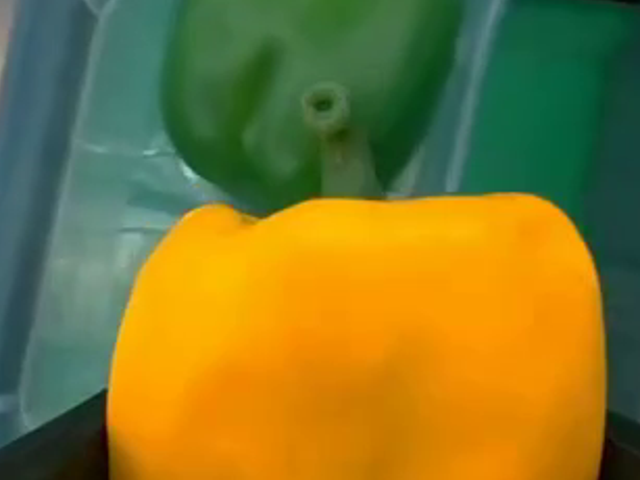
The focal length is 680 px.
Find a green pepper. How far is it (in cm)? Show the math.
Location: (307, 67)
Edge pixels: (165, 68), (449, 68)
Size in pixels = 449 - 165 = 284 px
Actual size ≈ 7.2 cm
Distance = focal length × actual size / size in pixels = 680 × 7.2 / 284 = 17.2 cm
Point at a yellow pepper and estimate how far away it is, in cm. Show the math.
Location: (359, 372)
Edge pixels: (109, 437), (601, 432)
Size in pixels = √((601 - 109)² + (437 - 432)²) = 492 px
Actual size ≈ 6.2 cm
Distance = focal length × actual size / size in pixels = 680 × 6.2 / 492 = 8.6 cm
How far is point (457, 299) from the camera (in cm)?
7.9
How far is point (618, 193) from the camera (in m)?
0.218
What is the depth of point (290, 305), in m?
0.079
